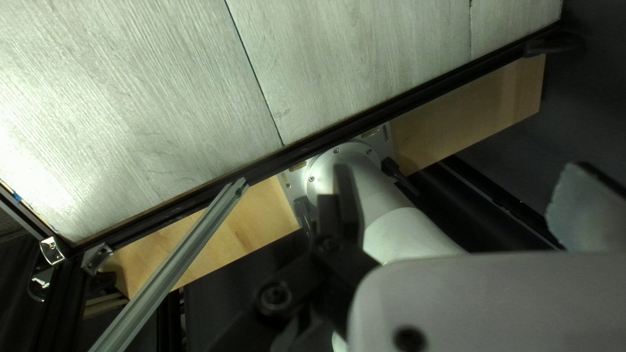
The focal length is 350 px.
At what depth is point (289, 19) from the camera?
40.6 cm

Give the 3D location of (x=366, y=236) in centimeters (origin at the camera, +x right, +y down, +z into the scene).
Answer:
(6.6, 7.0, 40.6)

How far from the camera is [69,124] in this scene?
0.385 m

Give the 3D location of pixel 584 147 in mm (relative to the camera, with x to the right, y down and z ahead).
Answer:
(470, -47, 604)

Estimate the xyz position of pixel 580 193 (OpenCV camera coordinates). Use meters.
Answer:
(0.104, 0.007, 0.135)

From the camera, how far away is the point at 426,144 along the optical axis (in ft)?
1.911

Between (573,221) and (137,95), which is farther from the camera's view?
(137,95)

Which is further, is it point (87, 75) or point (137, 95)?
point (137, 95)

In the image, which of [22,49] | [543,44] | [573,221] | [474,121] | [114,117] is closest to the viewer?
[573,221]

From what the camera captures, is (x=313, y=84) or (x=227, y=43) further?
(x=313, y=84)

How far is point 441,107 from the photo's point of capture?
1.804ft

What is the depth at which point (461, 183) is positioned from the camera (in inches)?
34.83

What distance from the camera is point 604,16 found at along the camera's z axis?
48.8 centimetres

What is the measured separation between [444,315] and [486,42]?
54.8 centimetres

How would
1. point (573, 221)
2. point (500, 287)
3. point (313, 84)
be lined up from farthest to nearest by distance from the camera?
1. point (313, 84)
2. point (573, 221)
3. point (500, 287)

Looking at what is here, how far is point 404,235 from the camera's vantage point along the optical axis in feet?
1.237

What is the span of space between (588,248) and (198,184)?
430 mm

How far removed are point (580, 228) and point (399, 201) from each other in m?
0.279

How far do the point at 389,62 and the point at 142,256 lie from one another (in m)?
0.441

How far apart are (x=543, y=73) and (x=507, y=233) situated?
1.105ft

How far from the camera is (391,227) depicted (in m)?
0.391

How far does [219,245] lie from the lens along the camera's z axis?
21.44 inches

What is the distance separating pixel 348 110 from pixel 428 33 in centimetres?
14.8
